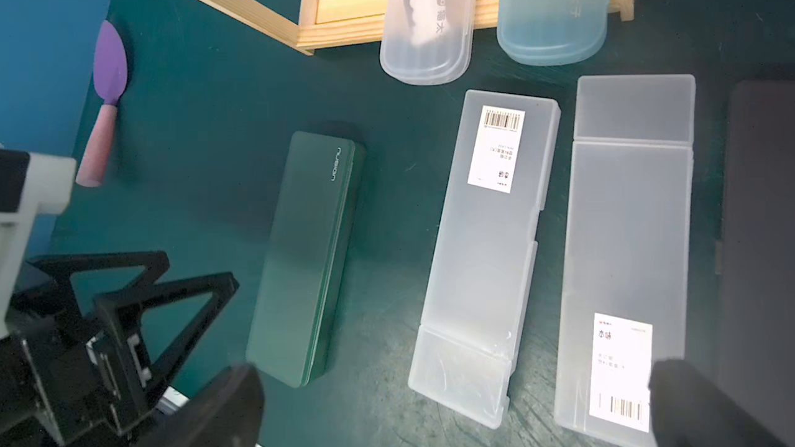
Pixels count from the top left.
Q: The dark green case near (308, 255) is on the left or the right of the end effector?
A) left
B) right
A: A
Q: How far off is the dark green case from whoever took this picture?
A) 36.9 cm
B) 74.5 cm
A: A
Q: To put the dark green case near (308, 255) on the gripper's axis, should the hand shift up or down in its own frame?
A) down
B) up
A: A
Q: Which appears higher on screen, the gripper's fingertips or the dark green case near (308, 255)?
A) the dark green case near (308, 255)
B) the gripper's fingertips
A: A
